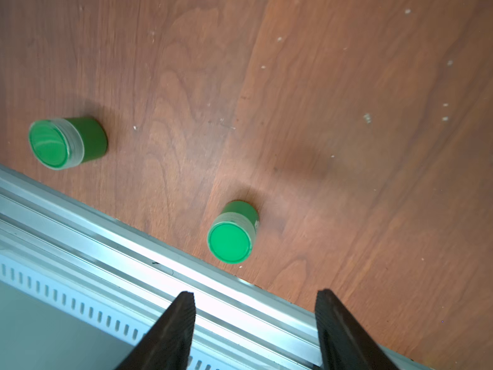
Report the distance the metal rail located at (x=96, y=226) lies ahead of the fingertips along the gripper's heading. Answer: 100 millimeters
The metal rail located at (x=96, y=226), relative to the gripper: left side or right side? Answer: left
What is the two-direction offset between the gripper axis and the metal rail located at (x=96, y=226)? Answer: 157 millimeters to the left, then 36 millimeters down
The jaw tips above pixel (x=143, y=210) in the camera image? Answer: no
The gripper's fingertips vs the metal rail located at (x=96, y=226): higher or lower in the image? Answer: lower
